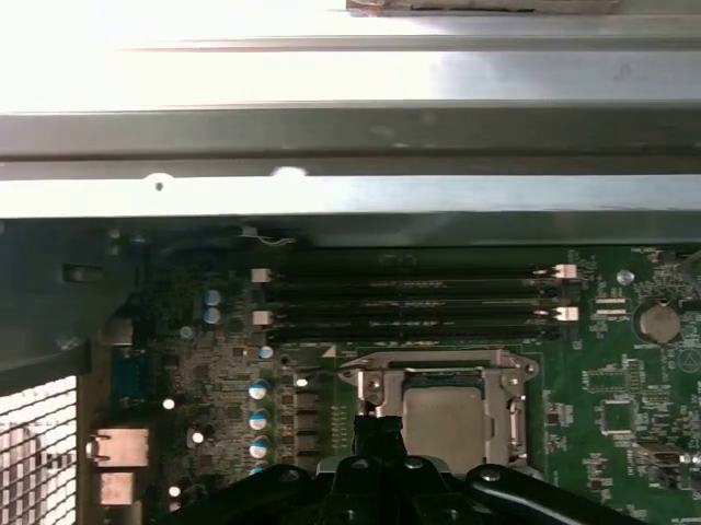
**Question:** Which is the more faraway one, the surface at 467,342 or the case wall seen at 351,131? Answer in a sentence.
**Answer:** Looking at the surface at 467,342 and the case wall seen at 351,131, the one further back is the surface at 467,342.

**Question:** Looking at this photo, what's the depth of the surface at 421,90? Answer in a sentence.
**Answer:** In camera coordinates, the surface at 421,90 has a depth of 25.4 centimetres.

**Question:** Estimate how far from the lens the surface at 301,317 is. Answer in a sentence.
**Answer:** From where the picture was taken, the surface at 301,317 is about 22.2 centimetres away.

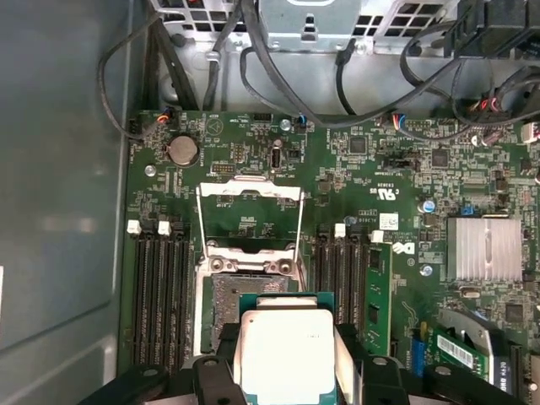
**Question:** Which is the more faraway one, the cpu cover seen at 251,187 or the surface at 467,326? Answer in a sentence.
**Answer:** Looking at the cpu cover seen at 251,187 and the surface at 467,326, the one further back is the cpu cover seen at 251,187.

**Question:** Looking at this photo, what's the depth of the surface at 537,102? Answer in a sentence.
**Answer:** In camera coordinates, the surface at 537,102 has a depth of 22.8 centimetres.

**Question:** Estimate how far from the lens the surface at 211,207 is. Answer in a sentence.
**Answer:** From where the picture was taken, the surface at 211,207 is about 23.5 centimetres away.

